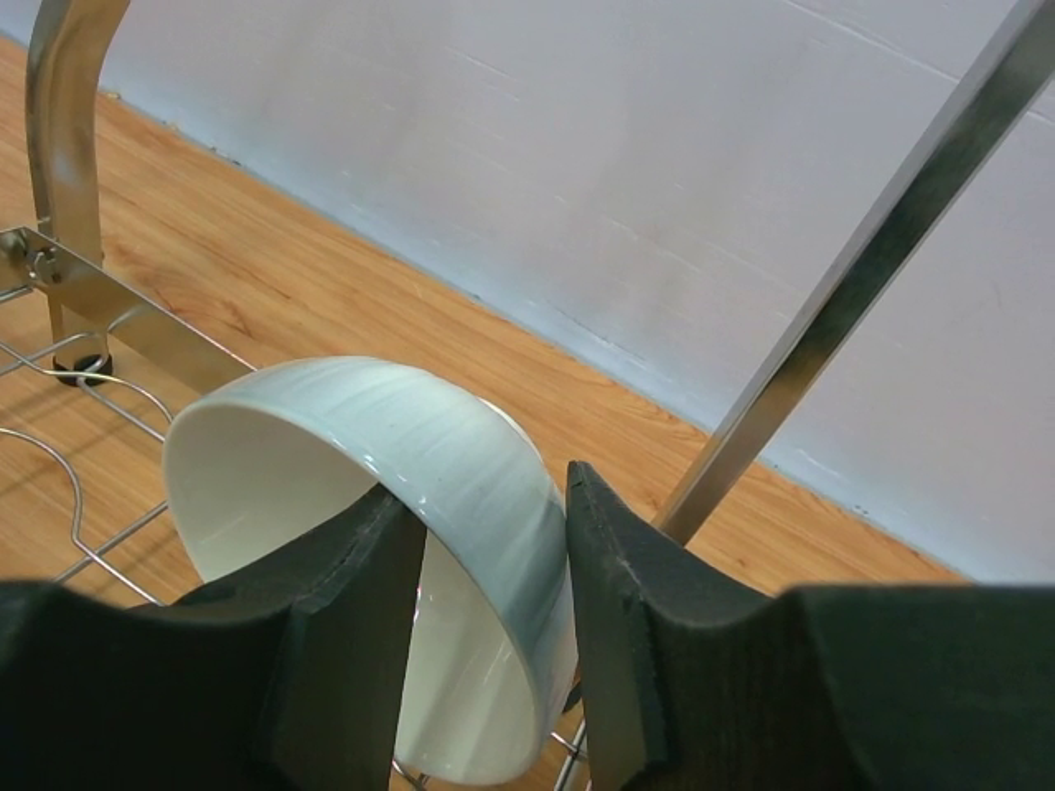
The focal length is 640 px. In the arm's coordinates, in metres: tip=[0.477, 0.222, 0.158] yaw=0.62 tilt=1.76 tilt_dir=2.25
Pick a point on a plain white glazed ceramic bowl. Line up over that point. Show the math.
Plain white glazed ceramic bowl: at (281, 449)
Spot straight below the gripper: (495, 475)
Offset right in the picture ≈ -0.050 m
Offset up in the picture ≈ 0.019 m
Picture right, in the arm's axes = (cos(yaw), sin(yaw)) = (cos(0.62), sin(0.62)) = (0.814, 0.581)
Picture up, in the arm's axes = (-sin(yaw), cos(yaw)) = (-0.581, 0.814)
Move = offset right · picture right + offset up · picture up = -0.050 · (0.814, 0.581) + 0.019 · (-0.581, 0.814) = (-0.052, -0.014) m
Goal = tip + move = (0.477, 0.222) + (-0.052, -0.014) = (0.425, 0.208) m
Distance to move = √((-0.052)² + (-0.014)²) = 0.054 m
Already lined up (within 0.02 m)? 0.054 ≥ 0.02, so no
